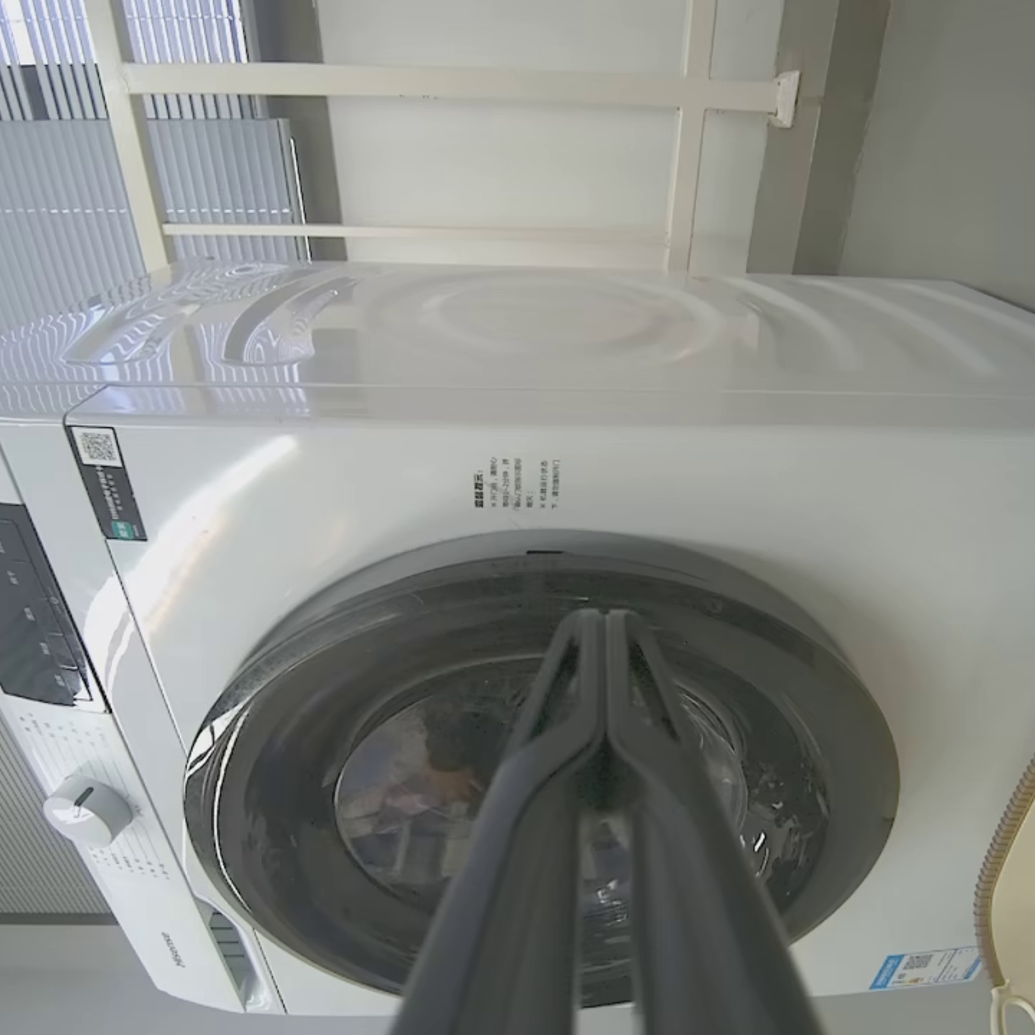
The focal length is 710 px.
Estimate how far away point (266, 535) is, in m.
0.372
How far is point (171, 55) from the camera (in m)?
0.901
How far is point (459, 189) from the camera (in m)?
1.044
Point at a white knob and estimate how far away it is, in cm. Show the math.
Location: (88, 811)
Edge pixels: (61, 784), (117, 836)
Apparent size = √((117 − 61)² + (836 − 784)²) = 76 px
Physical size ≈ 5.2 cm
Depth = focal length × physical size / apparent size = 710 × 5.2 / 76 = 48.6 cm
